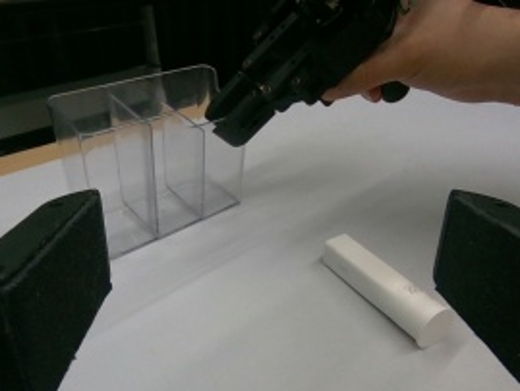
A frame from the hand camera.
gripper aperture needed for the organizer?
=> I'd estimate 10.8 centimeters.
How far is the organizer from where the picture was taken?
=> Roughly 28.6 centimeters from the viewpoint.
